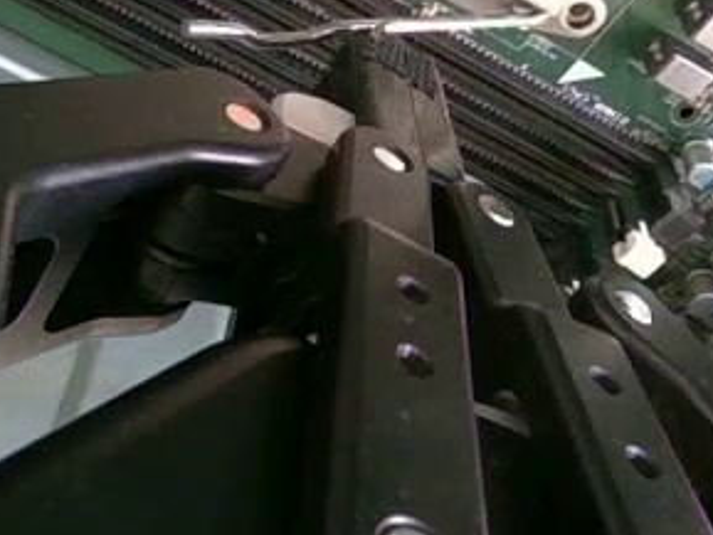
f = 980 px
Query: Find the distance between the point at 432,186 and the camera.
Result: It's about 13.0 centimetres away.
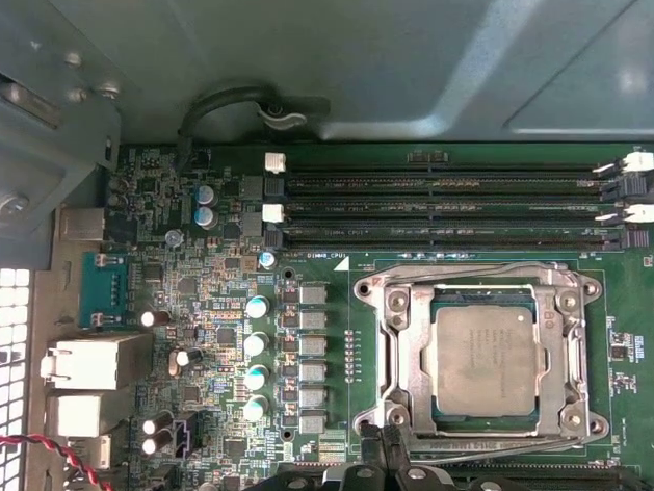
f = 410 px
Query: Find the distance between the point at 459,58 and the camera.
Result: It's about 12.2 centimetres away.
